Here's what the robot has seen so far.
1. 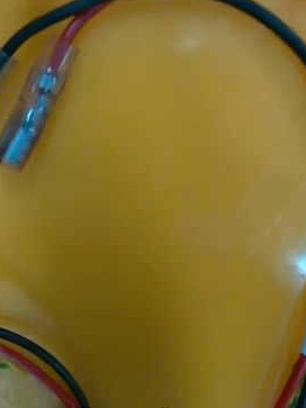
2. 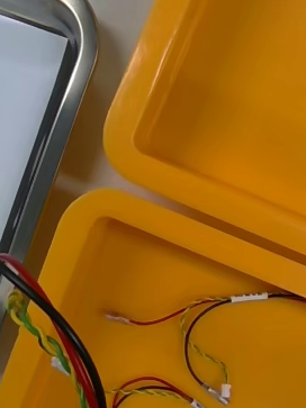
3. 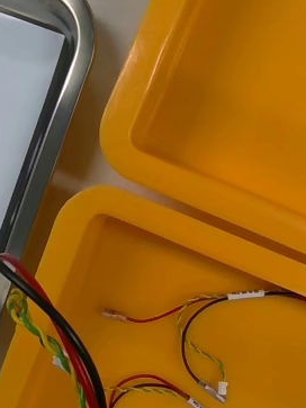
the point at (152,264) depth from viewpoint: 291 millimeters.
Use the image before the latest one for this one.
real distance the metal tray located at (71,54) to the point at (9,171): 83 millimeters.
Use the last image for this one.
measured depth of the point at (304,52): 283 millimeters.
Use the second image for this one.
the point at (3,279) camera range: 266 millimeters.
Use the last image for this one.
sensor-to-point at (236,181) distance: 288 millimeters.
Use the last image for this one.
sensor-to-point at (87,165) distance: 291 millimeters.
